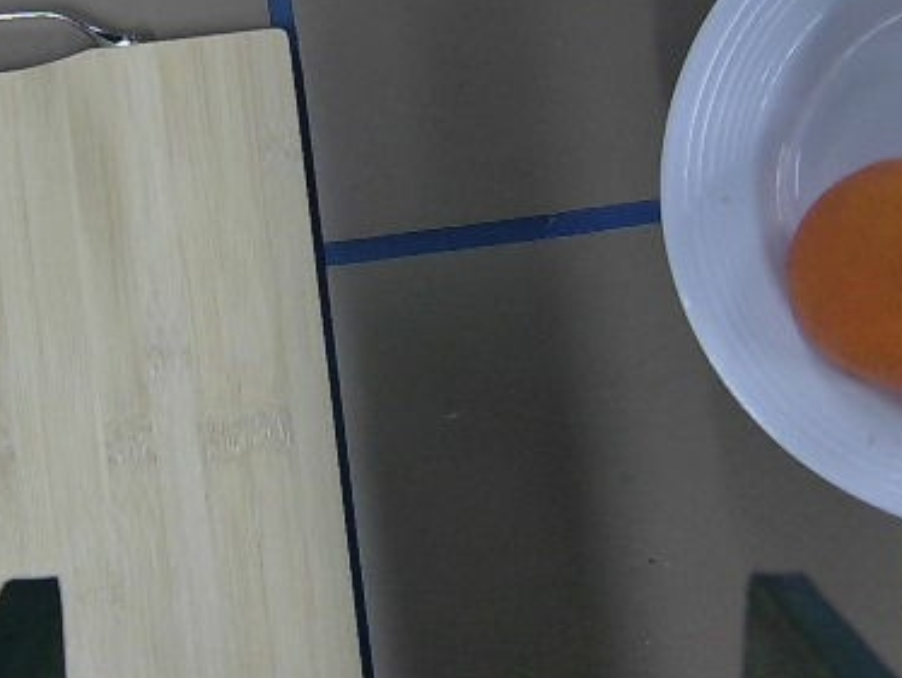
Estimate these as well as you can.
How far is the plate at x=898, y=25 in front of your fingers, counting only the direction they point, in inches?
11.4
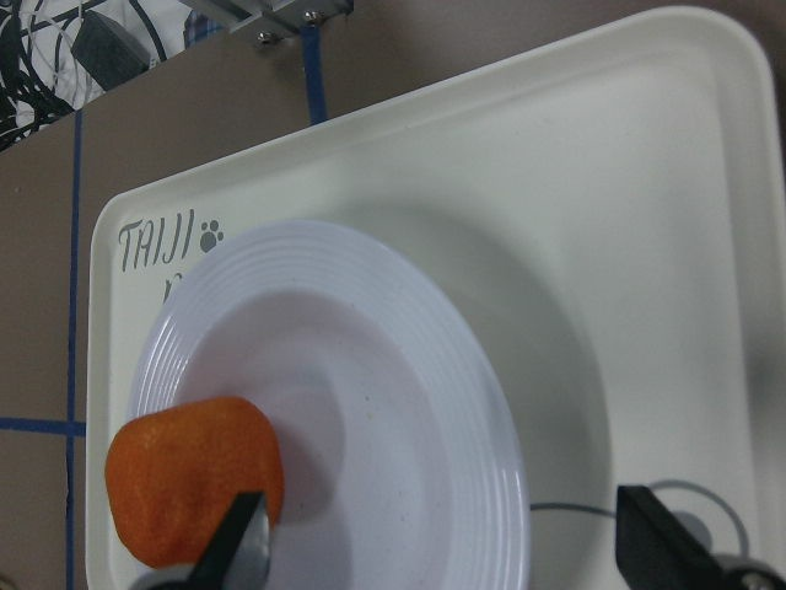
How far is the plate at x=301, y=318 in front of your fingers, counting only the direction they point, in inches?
3.9
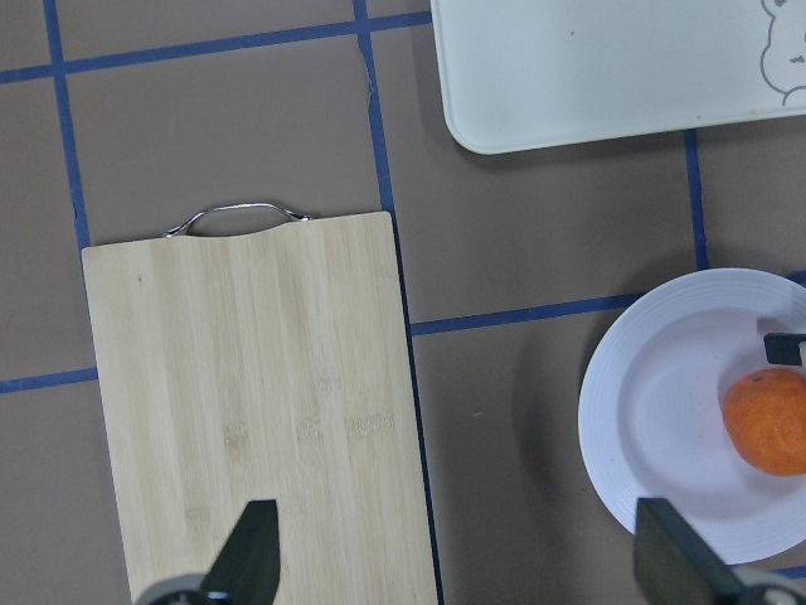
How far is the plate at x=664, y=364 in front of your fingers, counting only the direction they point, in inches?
11.7
